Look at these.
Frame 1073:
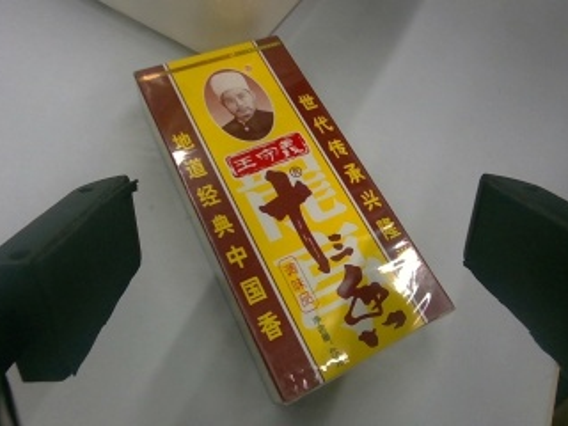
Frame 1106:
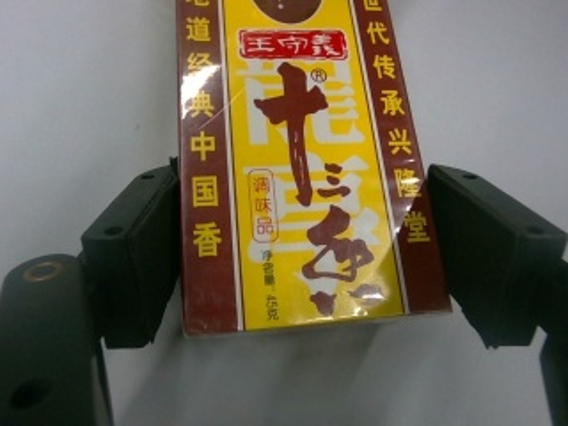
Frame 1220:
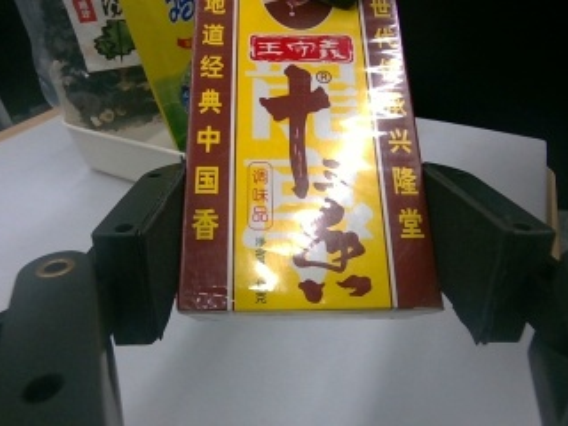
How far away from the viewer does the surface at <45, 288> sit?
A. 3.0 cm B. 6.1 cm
B. 6.1 cm
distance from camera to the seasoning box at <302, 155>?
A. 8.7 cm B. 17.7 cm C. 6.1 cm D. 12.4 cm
A. 8.7 cm
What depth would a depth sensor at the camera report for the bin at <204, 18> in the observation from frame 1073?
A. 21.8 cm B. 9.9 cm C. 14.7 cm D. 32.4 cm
C. 14.7 cm
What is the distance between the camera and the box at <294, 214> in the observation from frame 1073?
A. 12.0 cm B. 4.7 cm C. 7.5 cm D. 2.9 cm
A. 12.0 cm
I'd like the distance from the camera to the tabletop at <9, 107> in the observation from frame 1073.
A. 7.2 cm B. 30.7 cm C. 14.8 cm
C. 14.8 cm
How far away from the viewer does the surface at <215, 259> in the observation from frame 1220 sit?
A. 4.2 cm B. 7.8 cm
B. 7.8 cm
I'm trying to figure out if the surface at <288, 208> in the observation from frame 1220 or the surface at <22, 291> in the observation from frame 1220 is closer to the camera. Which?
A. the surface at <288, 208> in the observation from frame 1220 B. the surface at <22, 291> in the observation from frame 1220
B. the surface at <22, 291> in the observation from frame 1220
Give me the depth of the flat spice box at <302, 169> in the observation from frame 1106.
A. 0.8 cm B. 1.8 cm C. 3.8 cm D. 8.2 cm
D. 8.2 cm
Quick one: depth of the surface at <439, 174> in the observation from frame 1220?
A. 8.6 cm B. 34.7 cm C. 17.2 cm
A. 8.6 cm
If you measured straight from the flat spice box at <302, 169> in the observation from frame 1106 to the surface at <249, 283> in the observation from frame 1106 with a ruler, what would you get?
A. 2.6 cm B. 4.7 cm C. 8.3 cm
A. 2.6 cm
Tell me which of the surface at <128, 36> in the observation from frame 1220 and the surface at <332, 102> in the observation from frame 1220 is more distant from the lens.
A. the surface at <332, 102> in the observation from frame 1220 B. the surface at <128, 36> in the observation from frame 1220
B. the surface at <128, 36> in the observation from frame 1220
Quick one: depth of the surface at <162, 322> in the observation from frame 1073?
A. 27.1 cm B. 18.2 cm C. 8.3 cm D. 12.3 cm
D. 12.3 cm
